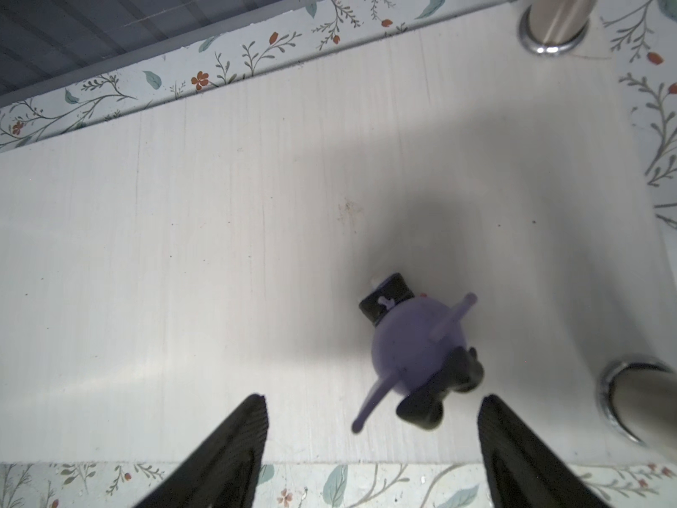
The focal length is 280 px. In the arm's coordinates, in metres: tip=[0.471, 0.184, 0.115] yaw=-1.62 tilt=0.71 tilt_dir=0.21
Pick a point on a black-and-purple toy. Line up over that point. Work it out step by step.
Black-and-purple toy: at (414, 347)
Spot straight below the gripper: (388, 384)
Gap right in the picture ≈ 0.015 m
Gap up in the picture ≈ 0.018 m
Picture right, in the arm's axes = (cos(yaw), sin(yaw)) = (cos(-1.62), sin(-1.62)) = (-0.049, -0.999)
Picture up, in the arm's axes = (-sin(yaw), cos(yaw)) = (0.999, -0.049)
Move = gap right · picture right + gap up · picture up = 0.015 · (-0.049, -0.999) + 0.018 · (0.999, -0.049) = (0.017, -0.016) m
New position = tip + move = (0.471, 0.184) + (0.017, -0.016) = (0.488, 0.168) m
Length of the move = √(0.017² + (-0.016)²) = 0.023 m
Lined up before the move (within 0.02 m)? 0.023 ≥ 0.02, so no
